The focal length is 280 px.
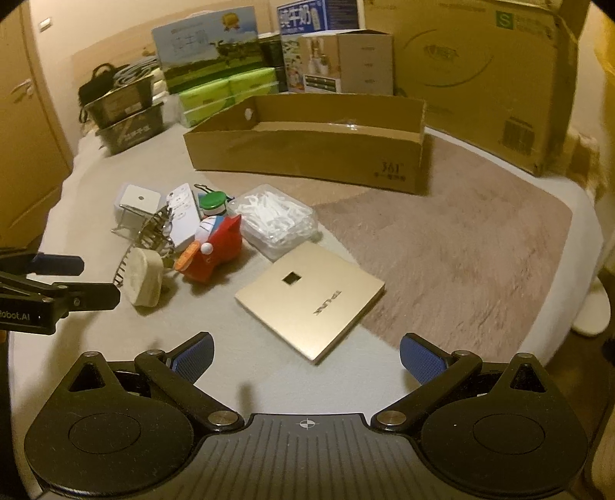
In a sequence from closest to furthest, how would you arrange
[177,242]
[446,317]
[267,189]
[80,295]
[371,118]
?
[80,295] → [446,317] → [177,242] → [267,189] → [371,118]

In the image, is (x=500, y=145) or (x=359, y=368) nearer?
(x=359, y=368)

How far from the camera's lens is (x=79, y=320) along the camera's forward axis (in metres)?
0.234

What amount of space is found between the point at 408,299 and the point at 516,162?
1.157 feet

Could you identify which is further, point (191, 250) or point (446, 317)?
point (191, 250)

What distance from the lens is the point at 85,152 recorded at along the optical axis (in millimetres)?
745

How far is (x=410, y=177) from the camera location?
0.997ft

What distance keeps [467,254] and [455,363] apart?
20.0cm

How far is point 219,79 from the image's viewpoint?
617 mm

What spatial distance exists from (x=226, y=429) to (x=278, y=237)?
21.0 cm

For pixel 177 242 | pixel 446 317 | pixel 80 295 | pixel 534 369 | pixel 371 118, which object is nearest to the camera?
pixel 534 369

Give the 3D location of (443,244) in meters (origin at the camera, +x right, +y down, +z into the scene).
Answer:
(0.133, -0.022, 0.258)

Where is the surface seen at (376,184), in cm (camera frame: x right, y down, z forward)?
(8.3, -9.9, 32.8)

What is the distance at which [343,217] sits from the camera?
0.988 feet

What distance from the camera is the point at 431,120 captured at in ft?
1.516

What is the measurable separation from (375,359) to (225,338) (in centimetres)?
11.4

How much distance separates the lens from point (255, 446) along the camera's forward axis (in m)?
0.049

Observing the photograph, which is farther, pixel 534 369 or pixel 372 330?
pixel 372 330

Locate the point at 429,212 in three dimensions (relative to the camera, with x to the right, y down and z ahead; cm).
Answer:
(13.5, -6.0, 29.4)

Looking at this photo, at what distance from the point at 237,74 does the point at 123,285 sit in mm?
678

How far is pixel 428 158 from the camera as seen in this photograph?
0.383 meters

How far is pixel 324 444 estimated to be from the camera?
1.98 inches

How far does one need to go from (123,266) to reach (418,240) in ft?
1.053
